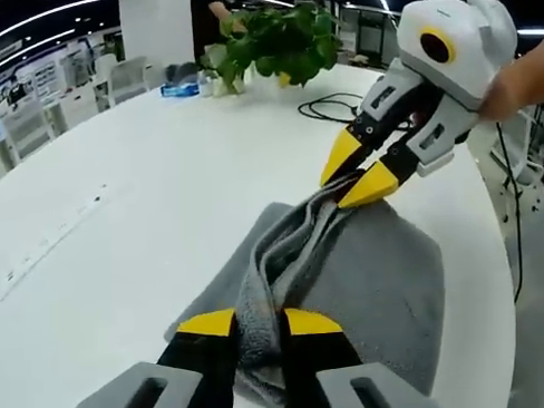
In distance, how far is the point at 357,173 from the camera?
17.8 centimetres

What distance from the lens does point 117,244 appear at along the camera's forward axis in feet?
0.764

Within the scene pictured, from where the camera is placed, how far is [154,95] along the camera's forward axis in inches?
31.14

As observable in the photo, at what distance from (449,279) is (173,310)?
0.281m

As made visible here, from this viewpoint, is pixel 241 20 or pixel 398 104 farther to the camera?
pixel 241 20

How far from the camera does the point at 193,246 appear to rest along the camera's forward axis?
236 millimetres

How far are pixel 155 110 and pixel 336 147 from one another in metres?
0.632

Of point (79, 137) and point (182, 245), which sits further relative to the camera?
point (79, 137)

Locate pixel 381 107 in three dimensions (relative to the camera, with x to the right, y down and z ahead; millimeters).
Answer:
(89, -78, 165)

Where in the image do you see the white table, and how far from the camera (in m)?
(132,211), 0.277 m

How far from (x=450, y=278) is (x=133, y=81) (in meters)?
2.737

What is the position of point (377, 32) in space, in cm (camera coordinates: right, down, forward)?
(278.7, -449.8, 456.6)

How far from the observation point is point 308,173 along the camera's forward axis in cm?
34.1

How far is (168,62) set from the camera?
92.39 inches

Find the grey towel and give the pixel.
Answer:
(366, 277)

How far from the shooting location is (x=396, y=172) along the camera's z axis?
0.152 metres

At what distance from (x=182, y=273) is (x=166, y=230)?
2.60 inches

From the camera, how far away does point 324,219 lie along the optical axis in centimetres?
16.7

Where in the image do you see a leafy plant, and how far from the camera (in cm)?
[277,44], 48.3 cm

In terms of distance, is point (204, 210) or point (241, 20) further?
point (241, 20)
